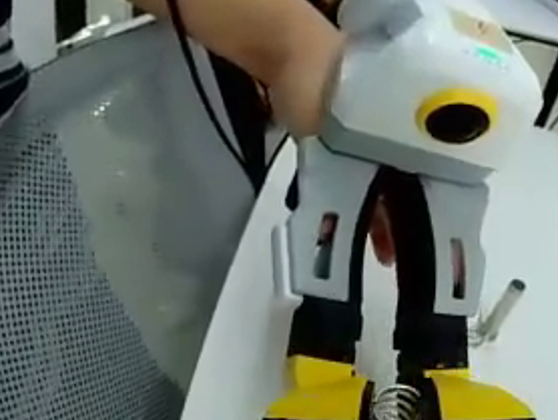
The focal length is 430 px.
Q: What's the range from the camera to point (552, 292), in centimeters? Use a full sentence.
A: The estimated depth of point (552, 292) from the camera is 30.9cm.
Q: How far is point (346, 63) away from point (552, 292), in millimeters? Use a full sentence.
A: From point (346, 63) to point (552, 292) it is 297mm.
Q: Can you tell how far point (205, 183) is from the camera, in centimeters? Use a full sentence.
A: The distance from the camera to point (205, 183) is 34.2cm.
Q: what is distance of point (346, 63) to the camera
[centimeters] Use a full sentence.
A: From the lens, point (346, 63) is about 14.4cm away.
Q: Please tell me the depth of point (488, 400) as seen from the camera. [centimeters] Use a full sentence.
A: The estimated depth of point (488, 400) from the camera is 8.2cm.
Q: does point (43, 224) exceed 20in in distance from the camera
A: no
